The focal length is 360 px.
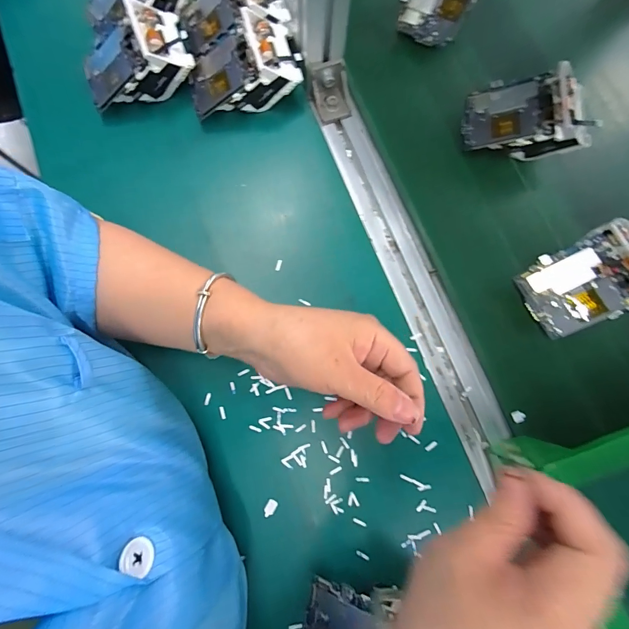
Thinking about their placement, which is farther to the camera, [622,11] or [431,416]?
[622,11]

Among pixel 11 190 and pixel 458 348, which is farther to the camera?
pixel 458 348

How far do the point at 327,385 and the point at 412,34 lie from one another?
41.5 cm

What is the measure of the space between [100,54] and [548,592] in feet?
1.816

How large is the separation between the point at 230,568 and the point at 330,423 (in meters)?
0.136

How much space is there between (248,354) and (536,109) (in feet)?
1.191

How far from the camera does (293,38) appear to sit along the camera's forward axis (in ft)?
1.222

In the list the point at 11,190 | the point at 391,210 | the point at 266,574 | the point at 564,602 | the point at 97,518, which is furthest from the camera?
the point at 391,210

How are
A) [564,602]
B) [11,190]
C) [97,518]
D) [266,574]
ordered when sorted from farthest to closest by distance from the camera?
[266,574] > [11,190] > [97,518] > [564,602]

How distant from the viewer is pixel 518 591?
0.552 feet

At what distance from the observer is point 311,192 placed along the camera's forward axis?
0.421m

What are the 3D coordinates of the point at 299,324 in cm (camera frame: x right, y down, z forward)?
(-1.0, 0.6, 22.8)

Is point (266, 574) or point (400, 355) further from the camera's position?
point (266, 574)

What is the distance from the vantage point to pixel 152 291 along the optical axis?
0.827 ft

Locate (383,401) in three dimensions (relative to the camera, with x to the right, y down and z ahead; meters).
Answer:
(0.041, 0.051, 0.218)

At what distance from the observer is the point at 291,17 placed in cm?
36.3

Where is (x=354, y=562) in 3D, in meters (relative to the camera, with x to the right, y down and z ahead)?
(0.035, 0.217, 0.327)

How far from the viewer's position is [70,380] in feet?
0.624

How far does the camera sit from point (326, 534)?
13.07 inches

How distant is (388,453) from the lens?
0.341 m

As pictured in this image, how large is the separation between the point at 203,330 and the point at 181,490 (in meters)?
0.105

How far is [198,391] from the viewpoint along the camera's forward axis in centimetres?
34.2

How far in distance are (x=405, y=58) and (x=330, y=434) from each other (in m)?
0.430
